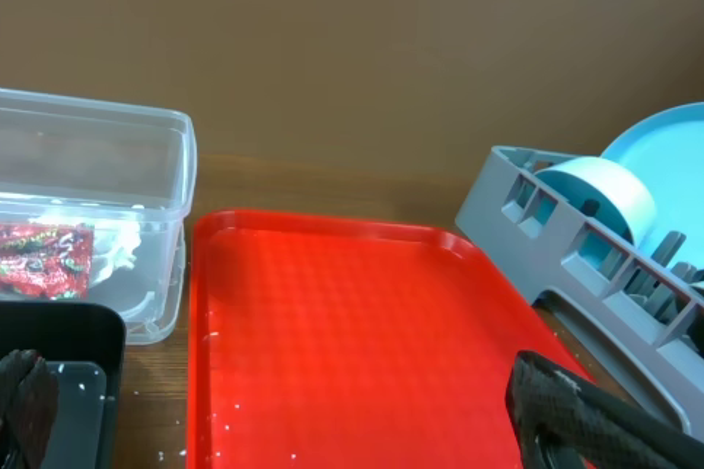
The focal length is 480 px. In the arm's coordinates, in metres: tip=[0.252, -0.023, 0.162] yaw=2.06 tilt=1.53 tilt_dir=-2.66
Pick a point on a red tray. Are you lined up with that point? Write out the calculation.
Red tray: at (363, 324)
Spot straight below the gripper: below the picture
Offset right in the picture ≈ 0.100 m
Offset up in the picture ≈ 0.222 m
Picture right, in the arm's axes = (cos(yaw), sin(yaw)) = (cos(2.06), sin(2.06)) = (-0.470, 0.883)
Picture up, in the arm's axes = (-sin(yaw), cos(yaw)) = (-0.883, -0.470)
Move = offset right × picture right + offset up × picture up = 0.100 × (-0.470, 0.883) + 0.222 × (-0.883, -0.470) = (-0.243, -0.016) m
New position = tip + move = (0.252, -0.023) + (-0.243, -0.016) = (0.009, -0.039) m
Distance to move = √((-0.243)² + (-0.016)²) = 0.244 m
Lined up (within 0.02 m)? 0.244 ≥ 0.02, so no
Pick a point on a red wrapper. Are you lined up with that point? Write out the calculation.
Red wrapper: at (26, 259)
Spot straight below the gripper: below the picture
Offset right in the picture ≈ -0.149 m
Offset up in the picture ≈ 0.197 m
Picture right, in the arm's axes = (cos(yaw), sin(yaw)) = (cos(2.06), sin(2.06)) = (-0.470, 0.883)
Picture up, in the arm's axes = (-sin(yaw), cos(yaw)) = (-0.883, -0.470)
Move = offset right × picture right + offset up × picture up = -0.149 × (-0.470, 0.883) + 0.197 × (-0.883, -0.470) = (-0.104, -0.224) m
New position = tip + move = (0.252, -0.023) + (-0.104, -0.224) = (0.148, -0.247) m
Distance to move = √((-0.104)² + (-0.224)²) = 0.247 m
Lined up (within 0.02 m)? 0.247 ≥ 0.02, so no
